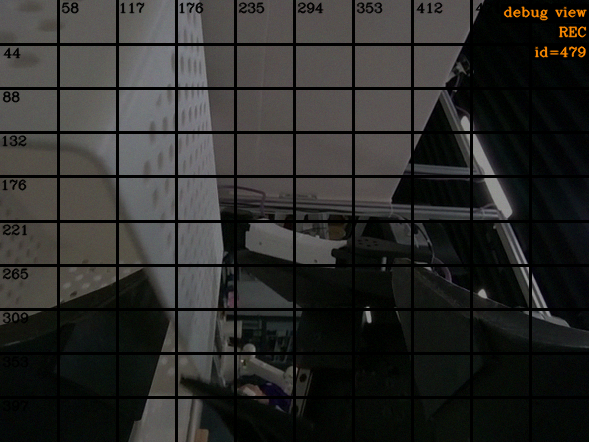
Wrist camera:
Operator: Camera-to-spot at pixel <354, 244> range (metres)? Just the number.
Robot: 0.6
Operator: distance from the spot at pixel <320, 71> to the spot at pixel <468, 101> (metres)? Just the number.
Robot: 3.1
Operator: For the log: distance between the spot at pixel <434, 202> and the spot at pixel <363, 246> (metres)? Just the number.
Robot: 3.6
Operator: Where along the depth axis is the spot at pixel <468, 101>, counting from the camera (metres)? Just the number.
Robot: 3.3
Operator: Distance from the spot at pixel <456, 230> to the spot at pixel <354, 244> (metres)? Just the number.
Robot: 3.5
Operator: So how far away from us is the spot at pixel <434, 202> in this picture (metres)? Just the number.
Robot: 3.9
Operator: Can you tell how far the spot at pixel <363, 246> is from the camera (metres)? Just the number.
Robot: 0.5
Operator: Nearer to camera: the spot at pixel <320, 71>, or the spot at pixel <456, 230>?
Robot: spot at pixel <320, 71>
